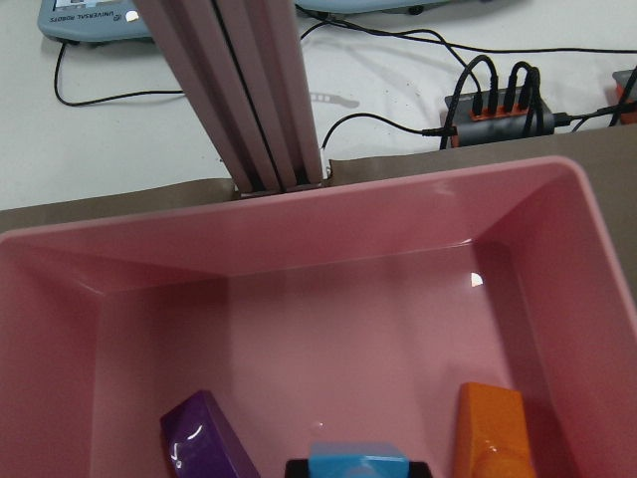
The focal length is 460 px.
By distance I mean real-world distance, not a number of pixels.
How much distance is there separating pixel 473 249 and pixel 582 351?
0.101 m

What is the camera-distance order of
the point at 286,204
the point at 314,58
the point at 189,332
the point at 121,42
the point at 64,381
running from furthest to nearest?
the point at 121,42
the point at 314,58
the point at 189,332
the point at 64,381
the point at 286,204

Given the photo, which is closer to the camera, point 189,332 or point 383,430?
point 383,430

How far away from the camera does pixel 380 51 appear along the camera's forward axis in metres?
0.538

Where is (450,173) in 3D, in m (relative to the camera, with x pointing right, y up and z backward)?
(0.069, 0.034, -0.243)

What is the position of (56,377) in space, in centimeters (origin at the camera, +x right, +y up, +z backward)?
(-16.3, -8.7, -28.3)

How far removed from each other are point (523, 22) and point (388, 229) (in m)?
0.394

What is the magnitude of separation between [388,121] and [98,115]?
13.47 inches

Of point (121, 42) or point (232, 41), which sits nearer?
point (232, 41)

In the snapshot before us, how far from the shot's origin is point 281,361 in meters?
0.314

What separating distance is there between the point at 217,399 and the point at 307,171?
6.52 inches

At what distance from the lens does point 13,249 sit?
0.851 feet

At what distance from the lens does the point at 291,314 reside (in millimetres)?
325

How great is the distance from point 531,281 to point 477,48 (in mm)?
335

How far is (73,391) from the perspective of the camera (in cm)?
29.6

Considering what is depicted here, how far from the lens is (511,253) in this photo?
32.6cm

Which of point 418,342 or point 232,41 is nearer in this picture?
point 232,41

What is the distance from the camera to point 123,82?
55.8cm

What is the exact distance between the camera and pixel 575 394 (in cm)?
26.5

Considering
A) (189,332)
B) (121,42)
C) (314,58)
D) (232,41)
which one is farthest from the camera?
(121,42)

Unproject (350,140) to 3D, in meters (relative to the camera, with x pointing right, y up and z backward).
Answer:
(0.034, 0.104, -0.496)

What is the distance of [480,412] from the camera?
26.5 cm

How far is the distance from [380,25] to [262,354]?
16.63 inches
